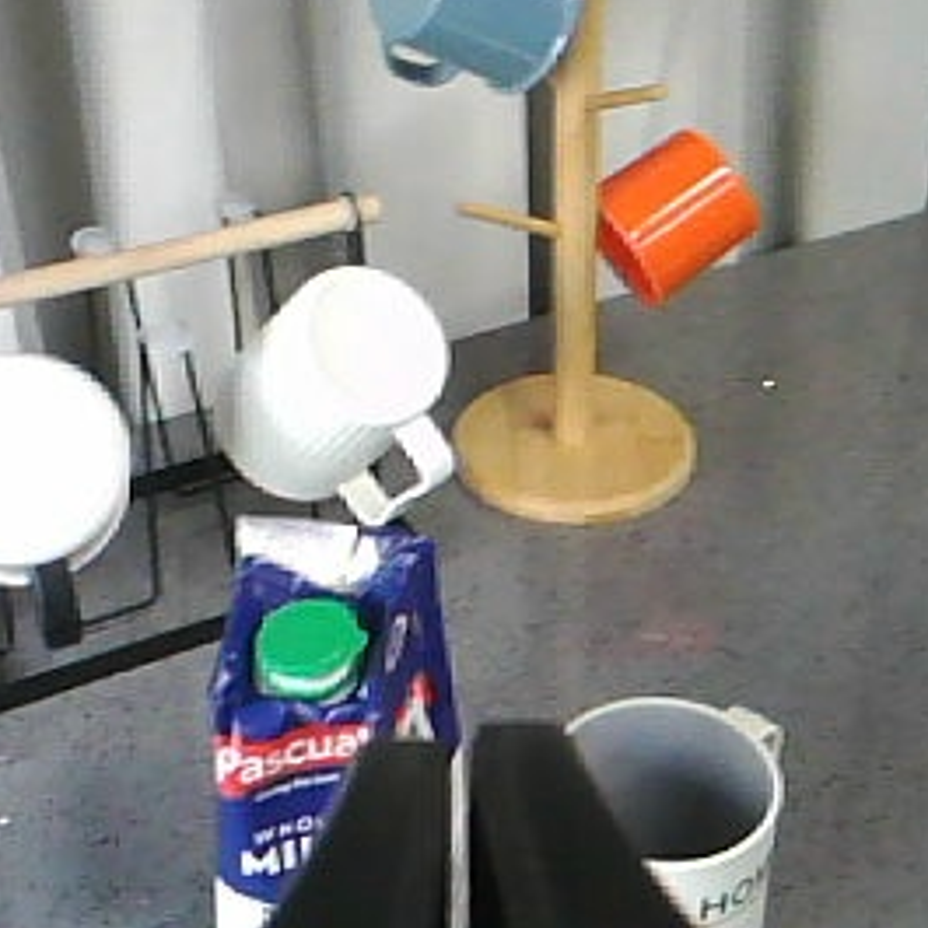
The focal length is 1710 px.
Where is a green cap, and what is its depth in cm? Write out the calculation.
Position in the image: (309, 642)
Edges: (257, 649), (362, 649)
Apparent span = 362 - 257 = 105 px
Physical span: about 3.2 cm
Depth = focal length * physical span / apparent span = 1710 * 3.2 / 105 = 52.1 cm
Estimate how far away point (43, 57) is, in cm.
86.0
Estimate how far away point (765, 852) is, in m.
0.578
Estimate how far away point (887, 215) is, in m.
1.099
